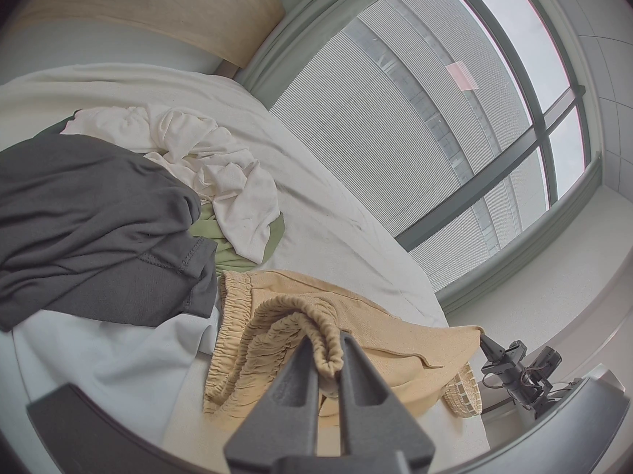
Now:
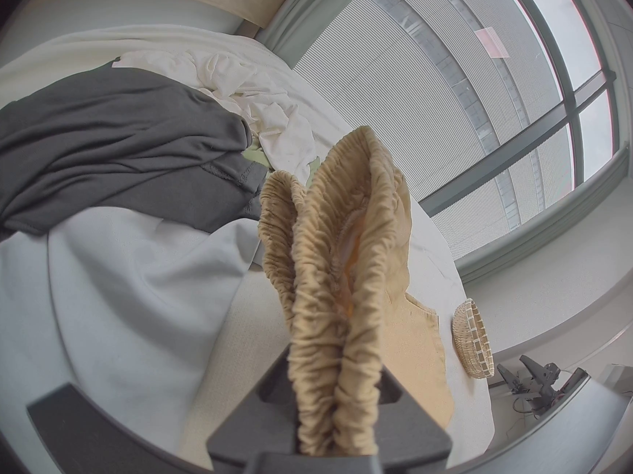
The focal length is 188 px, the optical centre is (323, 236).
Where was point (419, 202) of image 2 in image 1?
[396, 237]
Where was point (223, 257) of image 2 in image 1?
[164, 355]
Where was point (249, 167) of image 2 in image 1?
[192, 249]
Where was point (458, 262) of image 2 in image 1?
[439, 294]
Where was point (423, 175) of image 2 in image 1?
[401, 208]
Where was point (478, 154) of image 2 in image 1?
[453, 186]
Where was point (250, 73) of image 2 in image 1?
[206, 131]
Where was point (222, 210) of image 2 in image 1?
[161, 304]
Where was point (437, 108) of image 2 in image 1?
[411, 144]
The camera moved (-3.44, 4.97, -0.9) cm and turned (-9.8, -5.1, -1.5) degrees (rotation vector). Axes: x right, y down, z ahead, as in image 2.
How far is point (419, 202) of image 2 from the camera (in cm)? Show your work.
In image 1: (396, 237)
Lens distortion: too large to triangulate
Depth ≈ 141.4 cm
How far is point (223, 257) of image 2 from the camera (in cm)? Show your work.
In image 1: (164, 355)
Lens distortion: too large to triangulate
Depth ≈ 13.1 cm
